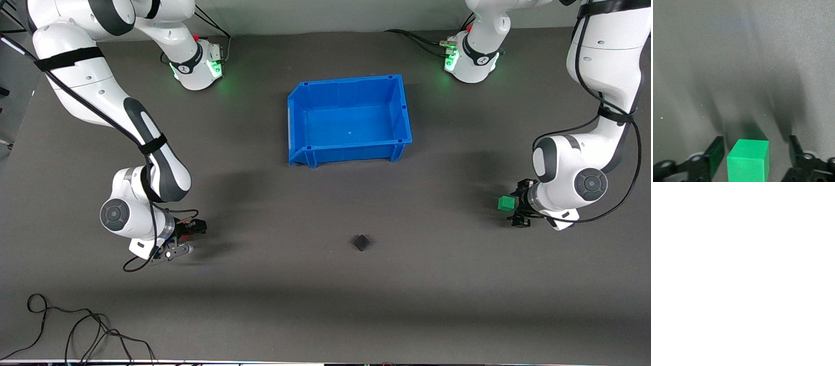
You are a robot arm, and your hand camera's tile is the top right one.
- In which direction and by how much should the end effector translate sideways to align with the green cube at (747,162)?
- Left: 0.6 centimetres
